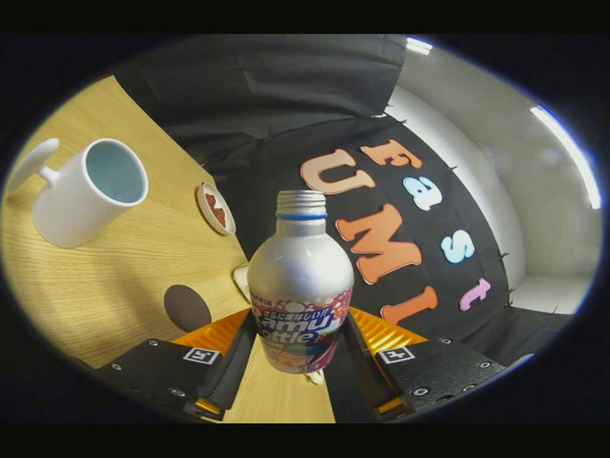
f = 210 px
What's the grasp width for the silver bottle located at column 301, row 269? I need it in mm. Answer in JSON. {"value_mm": 58}
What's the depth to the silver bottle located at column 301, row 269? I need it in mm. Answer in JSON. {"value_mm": 100}
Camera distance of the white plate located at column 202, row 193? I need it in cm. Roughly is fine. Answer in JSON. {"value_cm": 46}
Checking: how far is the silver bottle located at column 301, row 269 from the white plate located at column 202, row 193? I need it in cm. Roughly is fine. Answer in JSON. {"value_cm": 44}
